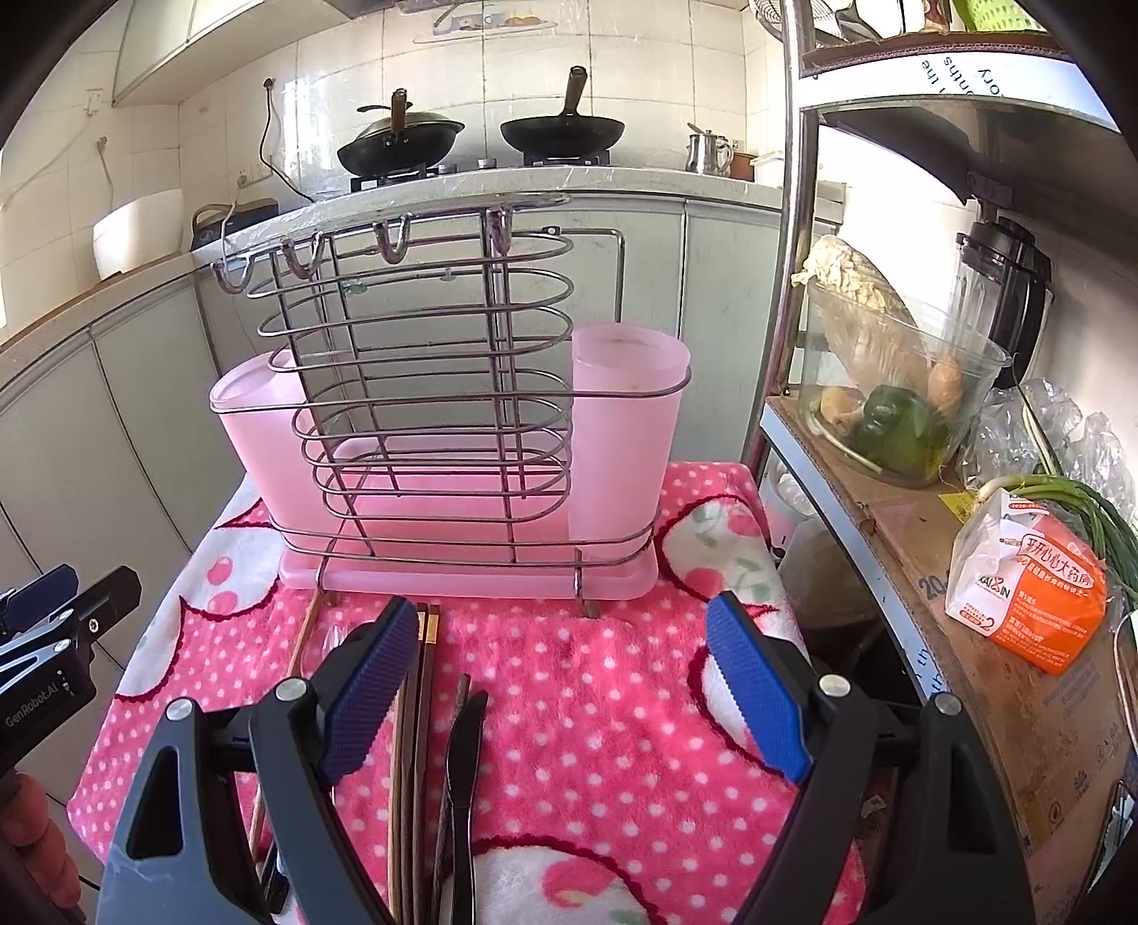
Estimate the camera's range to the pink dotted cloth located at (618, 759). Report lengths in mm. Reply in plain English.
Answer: Looking through the camera, the pink dotted cloth located at (618, 759) is about 198 mm away.
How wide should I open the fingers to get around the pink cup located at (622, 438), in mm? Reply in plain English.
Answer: The true width of the pink cup located at (622, 438) is 50 mm.
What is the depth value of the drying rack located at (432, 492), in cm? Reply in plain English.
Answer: The drying rack located at (432, 492) lies at roughly 30.8 cm from the camera.
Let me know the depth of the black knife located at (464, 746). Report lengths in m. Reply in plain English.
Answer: Looking through the camera, the black knife located at (464, 746) is about 0.201 m away.
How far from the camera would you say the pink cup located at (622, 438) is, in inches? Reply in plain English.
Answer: The pink cup located at (622, 438) is at a depth of 8.0 in.
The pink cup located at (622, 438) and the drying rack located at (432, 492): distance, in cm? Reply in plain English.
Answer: The distance from the pink cup located at (622, 438) to the drying rack located at (432, 492) is 16.4 cm.
